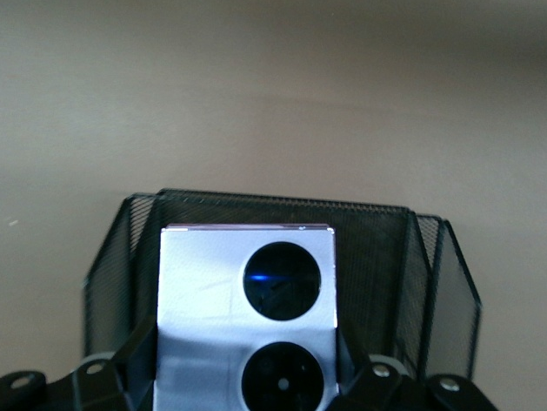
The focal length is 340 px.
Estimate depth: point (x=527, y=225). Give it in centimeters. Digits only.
33.3
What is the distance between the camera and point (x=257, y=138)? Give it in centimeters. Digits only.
31.5
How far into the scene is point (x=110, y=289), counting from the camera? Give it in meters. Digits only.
0.224
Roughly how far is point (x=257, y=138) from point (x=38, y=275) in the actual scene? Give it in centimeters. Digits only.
24.9
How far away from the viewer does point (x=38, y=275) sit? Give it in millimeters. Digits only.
321
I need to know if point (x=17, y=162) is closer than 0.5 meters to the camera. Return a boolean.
True
